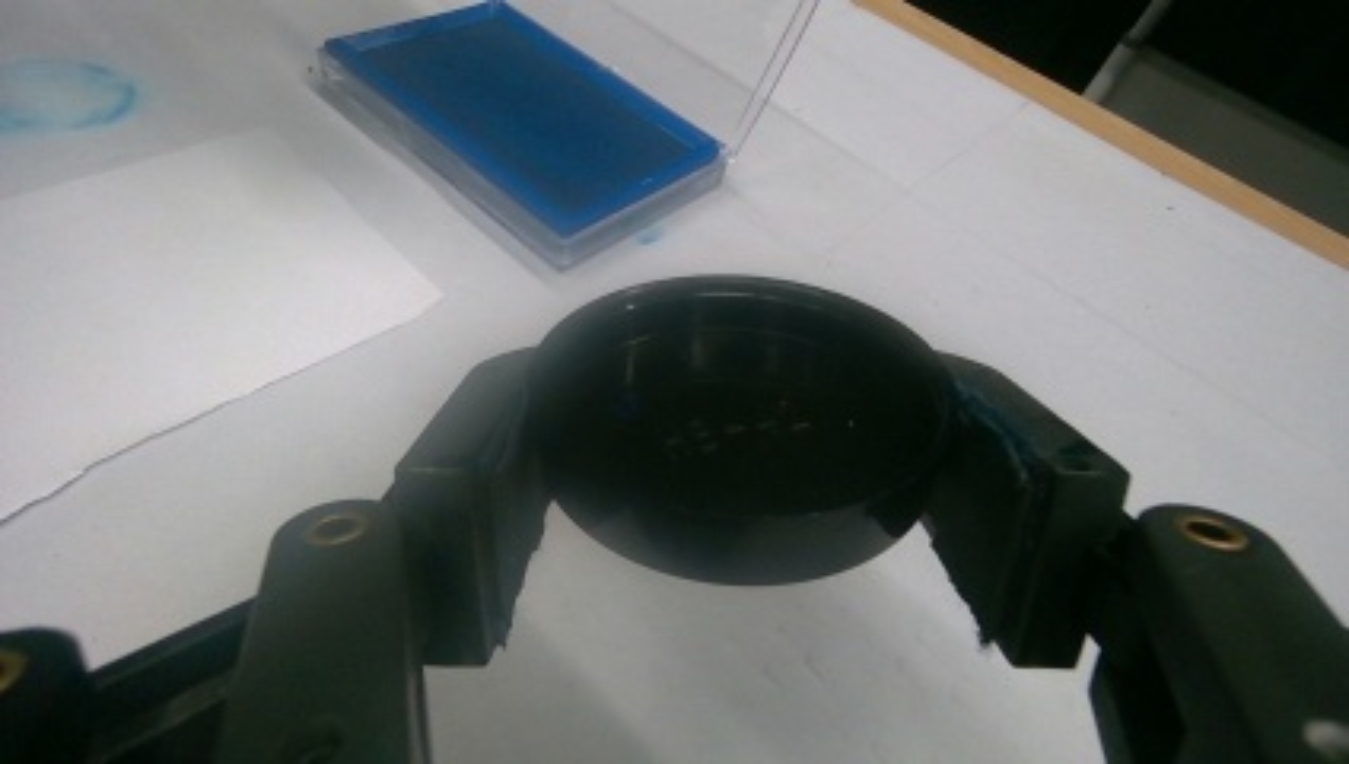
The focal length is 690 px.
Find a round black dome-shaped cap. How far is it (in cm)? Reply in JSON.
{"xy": [742, 402], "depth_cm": 10.9}
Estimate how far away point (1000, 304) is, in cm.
26.4
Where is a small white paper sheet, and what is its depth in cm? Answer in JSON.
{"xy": [198, 275], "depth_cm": 19.9}
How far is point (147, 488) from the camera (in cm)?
15.8
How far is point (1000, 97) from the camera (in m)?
0.381
